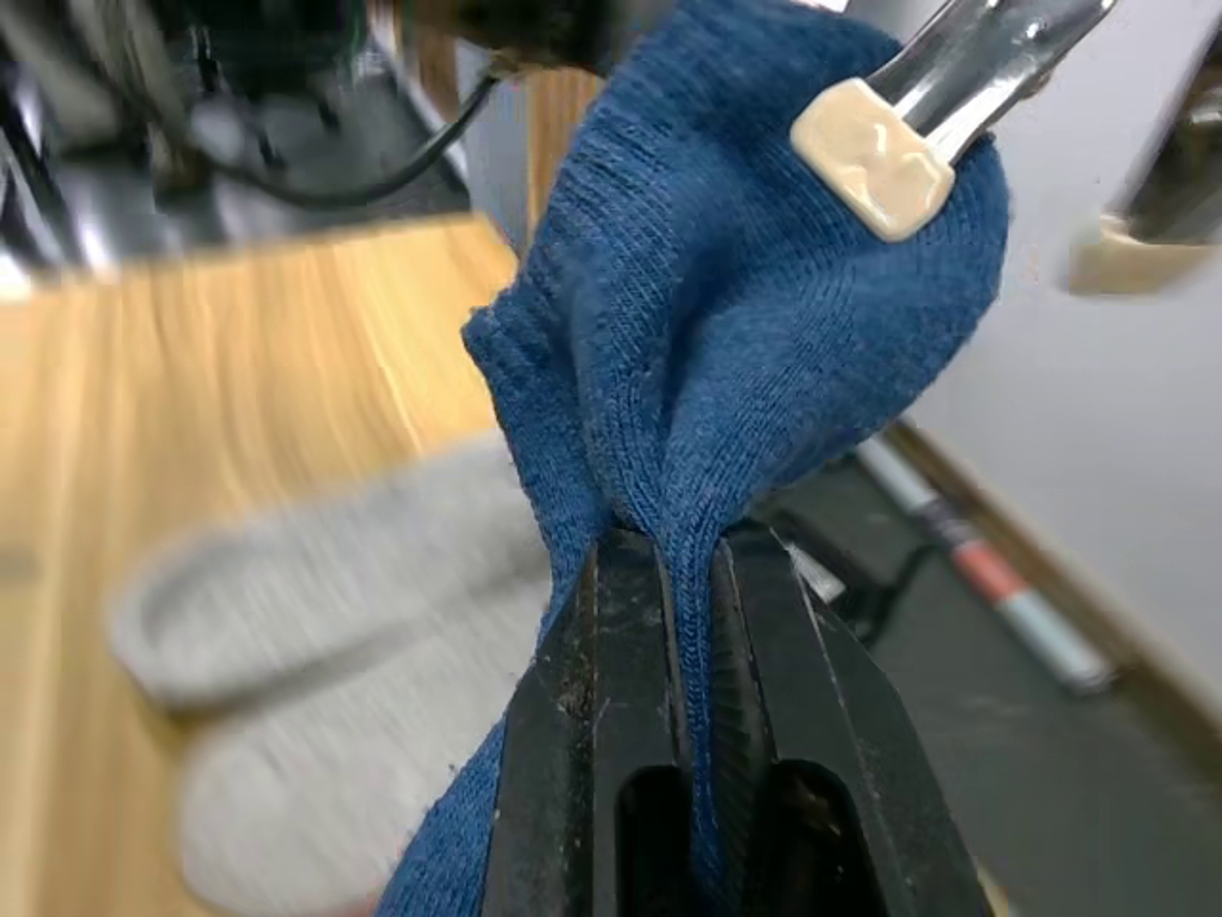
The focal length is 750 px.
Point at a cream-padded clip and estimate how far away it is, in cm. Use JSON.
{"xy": [884, 170], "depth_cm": 10.6}
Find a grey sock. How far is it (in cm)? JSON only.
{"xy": [405, 558], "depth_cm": 29.6}
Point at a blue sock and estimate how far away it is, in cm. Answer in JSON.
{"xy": [701, 333], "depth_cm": 10.6}
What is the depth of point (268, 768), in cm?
23.4
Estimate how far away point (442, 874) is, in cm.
7.5
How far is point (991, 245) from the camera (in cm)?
10.5
